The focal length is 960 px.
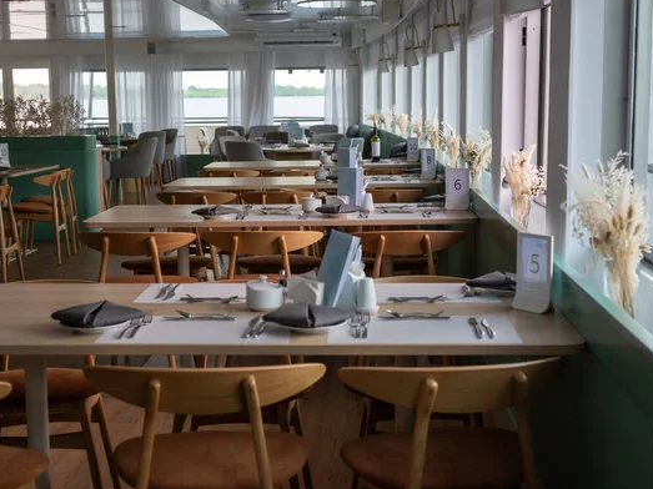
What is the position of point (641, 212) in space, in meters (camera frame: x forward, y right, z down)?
(2.46, 0.81, -0.08)

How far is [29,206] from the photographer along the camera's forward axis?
329 inches

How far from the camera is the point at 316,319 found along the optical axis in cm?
269

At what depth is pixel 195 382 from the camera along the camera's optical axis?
2.16 m

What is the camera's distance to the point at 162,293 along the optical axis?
3.24 meters

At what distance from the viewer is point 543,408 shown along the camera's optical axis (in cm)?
326

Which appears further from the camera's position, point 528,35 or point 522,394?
point 528,35

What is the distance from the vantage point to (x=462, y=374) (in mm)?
2141

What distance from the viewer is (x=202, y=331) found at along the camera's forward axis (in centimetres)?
270

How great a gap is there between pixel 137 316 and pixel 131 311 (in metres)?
0.03

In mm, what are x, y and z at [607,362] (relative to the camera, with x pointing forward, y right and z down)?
(2412, 707, 297)

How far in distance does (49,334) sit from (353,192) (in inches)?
123

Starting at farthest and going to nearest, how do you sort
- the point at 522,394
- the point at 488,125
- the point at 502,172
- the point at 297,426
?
the point at 488,125 → the point at 502,172 → the point at 297,426 → the point at 522,394

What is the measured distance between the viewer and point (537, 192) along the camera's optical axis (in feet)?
14.3

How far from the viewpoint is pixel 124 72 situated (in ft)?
59.7

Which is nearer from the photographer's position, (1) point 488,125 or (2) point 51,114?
(1) point 488,125

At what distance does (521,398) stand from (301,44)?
15.6 metres

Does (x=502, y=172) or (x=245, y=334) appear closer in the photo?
(x=245, y=334)

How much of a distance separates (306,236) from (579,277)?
6.13 ft

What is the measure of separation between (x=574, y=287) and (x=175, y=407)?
1247 mm

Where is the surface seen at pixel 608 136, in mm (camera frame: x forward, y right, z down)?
(3517, 1036, -397)

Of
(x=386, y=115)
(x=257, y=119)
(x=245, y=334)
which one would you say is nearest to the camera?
(x=245, y=334)

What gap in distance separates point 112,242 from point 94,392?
1627 mm
